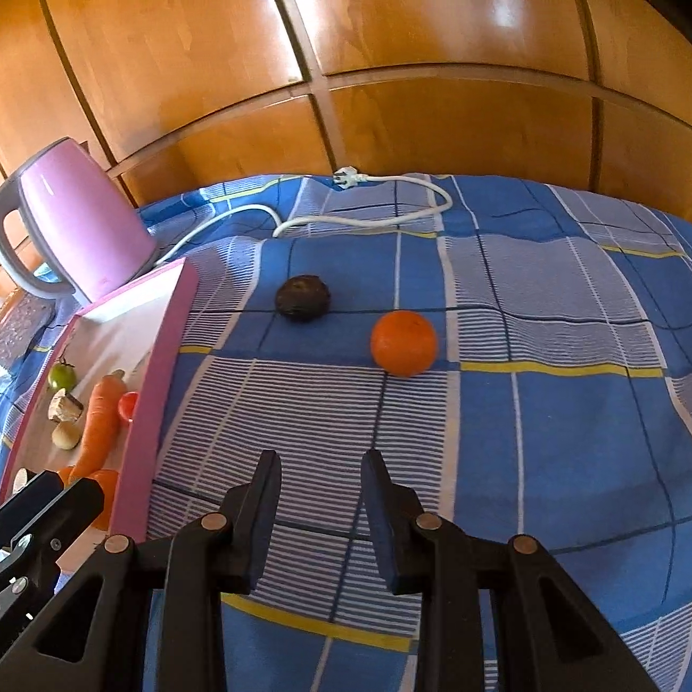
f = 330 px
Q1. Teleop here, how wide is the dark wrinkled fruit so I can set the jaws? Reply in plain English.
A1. Width-wise, the dark wrinkled fruit comes in at 0.040 meters.

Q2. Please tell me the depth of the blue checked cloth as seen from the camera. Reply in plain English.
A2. The blue checked cloth has a depth from the camera of 0.141 meters.

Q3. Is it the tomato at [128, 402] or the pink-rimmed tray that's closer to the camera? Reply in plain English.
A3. Of the tomato at [128, 402] and the pink-rimmed tray, nearest the camera position is the tomato.

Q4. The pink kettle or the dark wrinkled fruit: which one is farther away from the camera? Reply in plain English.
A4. As for the pink kettle and the dark wrinkled fruit, the farther away is the pink kettle.

